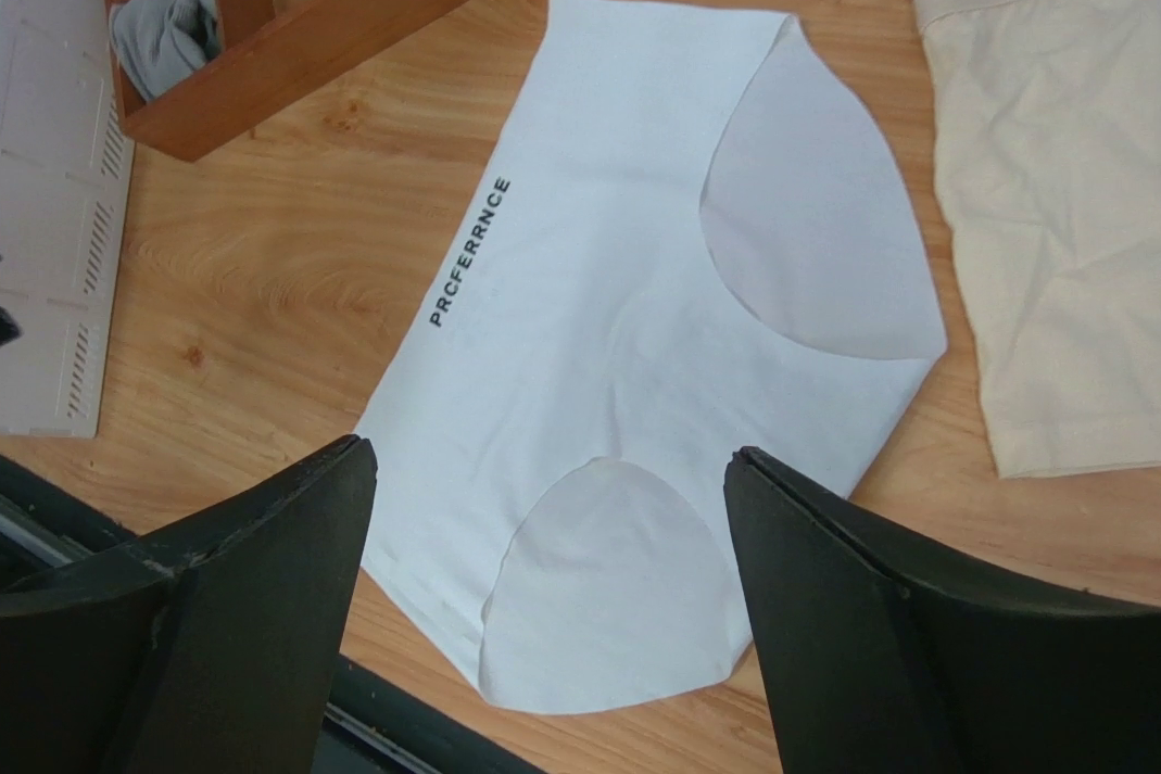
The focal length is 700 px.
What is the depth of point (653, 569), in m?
0.294
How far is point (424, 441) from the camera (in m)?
0.349
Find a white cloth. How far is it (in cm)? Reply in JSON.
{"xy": [588, 376], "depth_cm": 31.7}
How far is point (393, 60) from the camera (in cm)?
38.8
